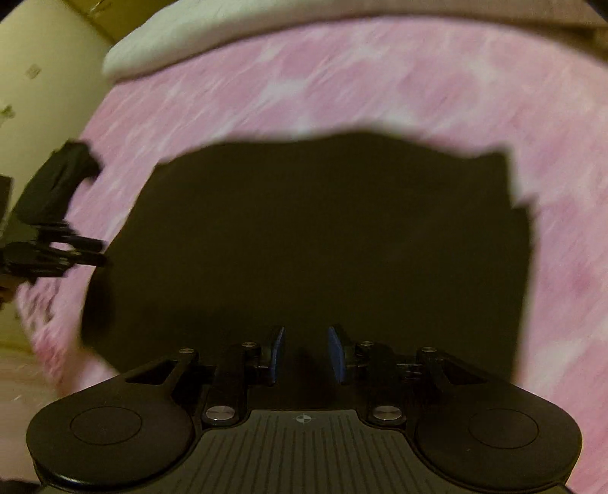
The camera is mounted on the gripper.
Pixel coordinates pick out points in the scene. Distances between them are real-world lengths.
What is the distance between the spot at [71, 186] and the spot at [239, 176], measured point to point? Roughly 25.7 in in a straight line.
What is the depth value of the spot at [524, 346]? Somewhere near 6.2 in.
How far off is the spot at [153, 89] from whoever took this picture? Maybe 23.6 in.
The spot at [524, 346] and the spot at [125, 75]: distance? I get 45.3 in.
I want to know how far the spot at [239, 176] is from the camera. Approximately 12.8 in.
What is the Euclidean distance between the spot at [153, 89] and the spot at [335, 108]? My estimate is 23.8 in.
